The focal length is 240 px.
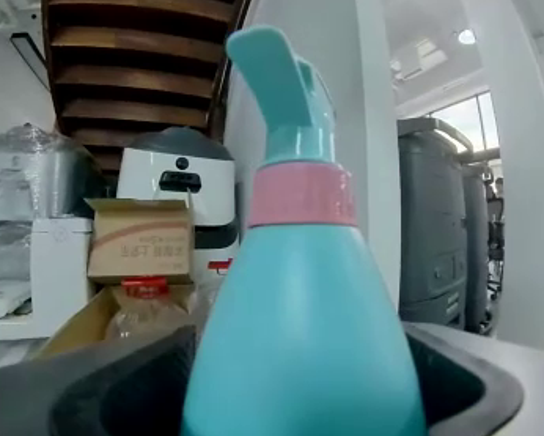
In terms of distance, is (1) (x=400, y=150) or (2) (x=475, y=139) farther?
(2) (x=475, y=139)

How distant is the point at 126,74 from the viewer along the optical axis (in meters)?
1.42

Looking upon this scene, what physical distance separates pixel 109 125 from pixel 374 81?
2.10 m

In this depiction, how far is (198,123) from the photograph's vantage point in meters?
1.83

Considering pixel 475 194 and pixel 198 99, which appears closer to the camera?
pixel 475 194

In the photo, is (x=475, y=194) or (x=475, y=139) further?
(x=475, y=139)

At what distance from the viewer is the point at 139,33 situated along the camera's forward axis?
122.7cm

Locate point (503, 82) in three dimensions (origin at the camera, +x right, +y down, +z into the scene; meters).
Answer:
(1.007, -0.609, 0.665)

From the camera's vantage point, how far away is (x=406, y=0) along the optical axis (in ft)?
10.73

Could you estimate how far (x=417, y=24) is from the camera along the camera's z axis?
3.80 metres

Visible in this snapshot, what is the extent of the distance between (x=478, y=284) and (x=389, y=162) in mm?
1082

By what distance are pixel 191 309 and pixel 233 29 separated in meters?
1.58

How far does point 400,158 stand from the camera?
2.113 ft

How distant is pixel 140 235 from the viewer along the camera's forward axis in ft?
2.26

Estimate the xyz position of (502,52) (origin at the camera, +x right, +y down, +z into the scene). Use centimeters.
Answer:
(102.1, -76.5, 63.8)

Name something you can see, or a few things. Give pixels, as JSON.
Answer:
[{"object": "spray bottle", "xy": [301, 403]}]

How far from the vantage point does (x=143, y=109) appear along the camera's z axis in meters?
1.67

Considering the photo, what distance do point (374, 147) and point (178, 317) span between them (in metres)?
0.66
